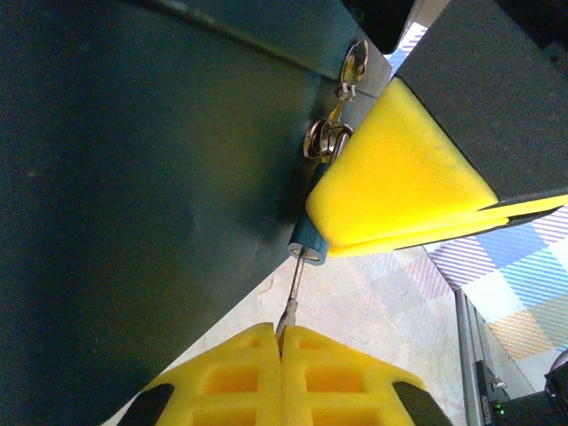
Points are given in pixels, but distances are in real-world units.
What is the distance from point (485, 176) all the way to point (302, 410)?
2.31 inches

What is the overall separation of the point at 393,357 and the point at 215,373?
10.92 inches

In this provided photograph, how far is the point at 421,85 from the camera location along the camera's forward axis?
3.07 inches

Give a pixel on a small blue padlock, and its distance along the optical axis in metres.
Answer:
[307, 251], 0.094 metres

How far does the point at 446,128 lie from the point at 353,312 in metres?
0.245

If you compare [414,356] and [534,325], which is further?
[534,325]

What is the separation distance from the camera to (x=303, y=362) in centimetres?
7.1

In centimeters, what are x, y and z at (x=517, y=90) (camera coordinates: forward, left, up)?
(7.1, -4.9, 2.5)

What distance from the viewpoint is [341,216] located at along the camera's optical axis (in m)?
0.087

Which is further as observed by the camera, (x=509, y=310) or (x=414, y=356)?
(x=509, y=310)

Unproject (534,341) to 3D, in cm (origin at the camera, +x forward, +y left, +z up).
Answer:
(64.7, -48.0, -23.8)

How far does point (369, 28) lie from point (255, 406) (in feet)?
0.478

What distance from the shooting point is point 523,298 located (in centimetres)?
64.0

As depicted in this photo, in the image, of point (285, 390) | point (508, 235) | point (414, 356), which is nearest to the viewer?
point (285, 390)

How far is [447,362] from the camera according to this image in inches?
15.71

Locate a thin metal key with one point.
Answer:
(293, 294)

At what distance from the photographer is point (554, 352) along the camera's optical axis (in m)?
0.638

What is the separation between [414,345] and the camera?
356mm

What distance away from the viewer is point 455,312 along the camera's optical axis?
1.784 feet
